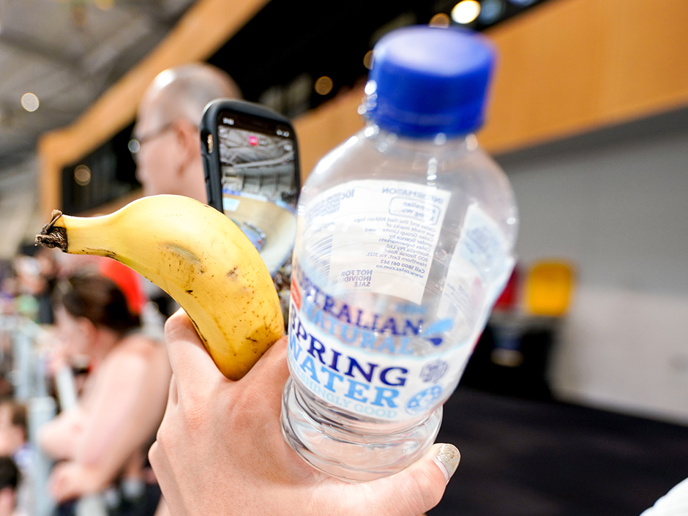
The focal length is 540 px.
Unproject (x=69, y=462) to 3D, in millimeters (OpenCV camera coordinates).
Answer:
(-1052, 789, 1819)

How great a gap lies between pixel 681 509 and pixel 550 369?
5467 millimetres

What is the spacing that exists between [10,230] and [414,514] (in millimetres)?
18972

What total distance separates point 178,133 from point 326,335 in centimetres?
73

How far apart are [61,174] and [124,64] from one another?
328 cm

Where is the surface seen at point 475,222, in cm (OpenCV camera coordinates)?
(11, -3, 56)

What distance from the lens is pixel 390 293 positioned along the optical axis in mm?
540

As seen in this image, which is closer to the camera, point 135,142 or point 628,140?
point 135,142

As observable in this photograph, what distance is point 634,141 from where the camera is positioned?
5.48 metres

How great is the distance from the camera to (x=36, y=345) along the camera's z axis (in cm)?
390

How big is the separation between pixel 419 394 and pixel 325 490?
0.12m

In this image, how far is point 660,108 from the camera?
4494 millimetres

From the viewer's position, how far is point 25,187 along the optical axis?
1627cm

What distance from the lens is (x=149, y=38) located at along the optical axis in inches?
399

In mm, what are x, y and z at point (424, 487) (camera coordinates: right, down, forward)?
(67, 210, 502)

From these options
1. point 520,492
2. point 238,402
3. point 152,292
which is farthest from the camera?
point 520,492

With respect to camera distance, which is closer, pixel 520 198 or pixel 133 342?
pixel 133 342

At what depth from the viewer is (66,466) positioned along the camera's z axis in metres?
1.73

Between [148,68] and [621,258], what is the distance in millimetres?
7771

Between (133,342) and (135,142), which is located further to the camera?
(133,342)

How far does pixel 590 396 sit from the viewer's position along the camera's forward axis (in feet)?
19.0

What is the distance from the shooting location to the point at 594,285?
18.8 feet

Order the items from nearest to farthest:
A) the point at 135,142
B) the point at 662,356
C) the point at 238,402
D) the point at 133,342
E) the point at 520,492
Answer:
the point at 238,402 → the point at 135,142 → the point at 133,342 → the point at 520,492 → the point at 662,356
